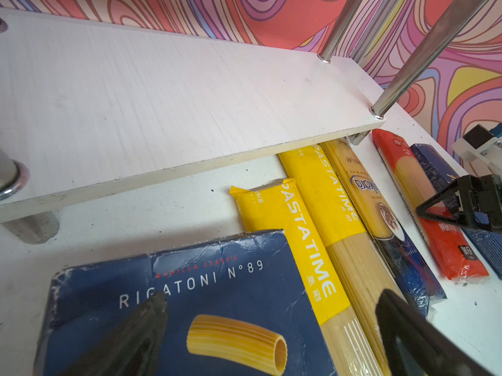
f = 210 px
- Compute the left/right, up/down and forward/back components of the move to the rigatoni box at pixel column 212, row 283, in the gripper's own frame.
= 0.037m to the left / 0.027m down / 0.034m forward
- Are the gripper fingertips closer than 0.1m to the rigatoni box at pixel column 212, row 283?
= Yes
